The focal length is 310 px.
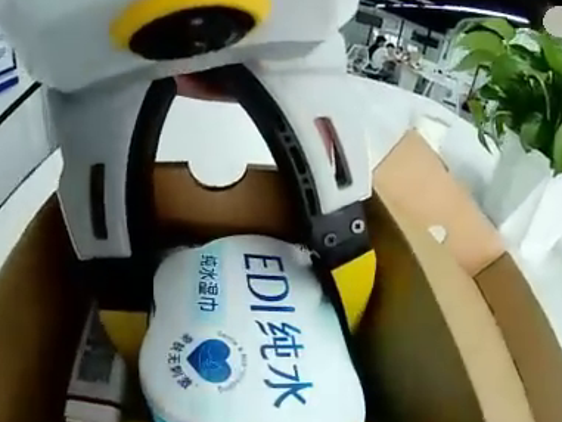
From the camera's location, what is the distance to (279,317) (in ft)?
0.34

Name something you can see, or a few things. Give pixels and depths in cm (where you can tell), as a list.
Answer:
- soft white-and-blue wet-wipe pack (252, 378): 8.1 cm
- open brown cardboard shoe box (438, 325): 8.6 cm
- leafy green plant (556, 114)
- small white bottle (93, 378): 10.1 cm

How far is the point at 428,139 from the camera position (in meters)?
0.43

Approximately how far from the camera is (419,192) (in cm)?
17.1

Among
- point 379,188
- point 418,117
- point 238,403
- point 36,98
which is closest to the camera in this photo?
point 238,403

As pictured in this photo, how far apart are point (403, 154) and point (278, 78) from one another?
9.1 cm

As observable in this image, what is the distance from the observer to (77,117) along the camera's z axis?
7.9 centimetres

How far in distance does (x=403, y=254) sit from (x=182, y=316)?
0.277 feet

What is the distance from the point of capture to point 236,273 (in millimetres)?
118

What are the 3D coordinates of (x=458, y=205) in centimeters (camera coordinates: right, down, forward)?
(11.8, -0.9, 18.5)

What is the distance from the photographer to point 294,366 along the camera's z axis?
3.44 inches

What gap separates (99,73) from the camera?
0.06 meters

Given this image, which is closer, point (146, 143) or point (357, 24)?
point (146, 143)

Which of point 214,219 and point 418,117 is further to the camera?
point 418,117

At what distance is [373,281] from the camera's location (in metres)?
0.13

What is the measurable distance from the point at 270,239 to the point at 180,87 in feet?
0.26

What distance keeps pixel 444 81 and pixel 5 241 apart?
6058mm

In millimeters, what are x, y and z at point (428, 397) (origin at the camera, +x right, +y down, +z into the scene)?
(49, 57, 79)
